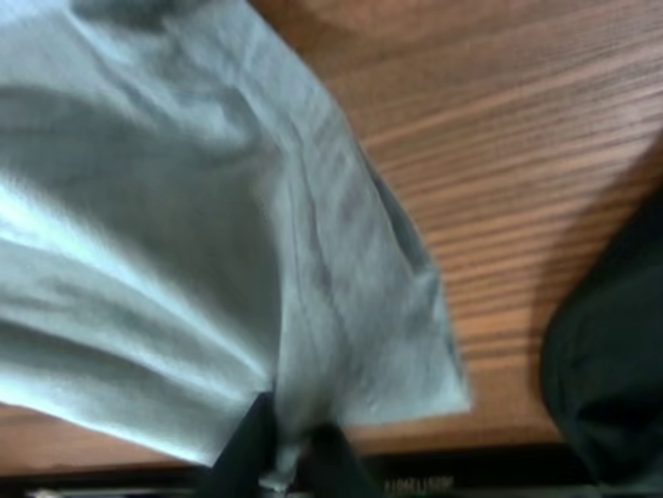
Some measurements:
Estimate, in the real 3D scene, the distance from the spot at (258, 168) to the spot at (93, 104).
7.1cm

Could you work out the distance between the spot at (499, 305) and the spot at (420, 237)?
5.5cm

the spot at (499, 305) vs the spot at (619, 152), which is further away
The spot at (499, 305)

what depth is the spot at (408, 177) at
18.2cm

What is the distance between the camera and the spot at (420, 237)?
19.9cm

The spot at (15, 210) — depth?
19.0cm

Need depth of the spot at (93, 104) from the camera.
17.0cm

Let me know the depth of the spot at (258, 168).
17.8cm

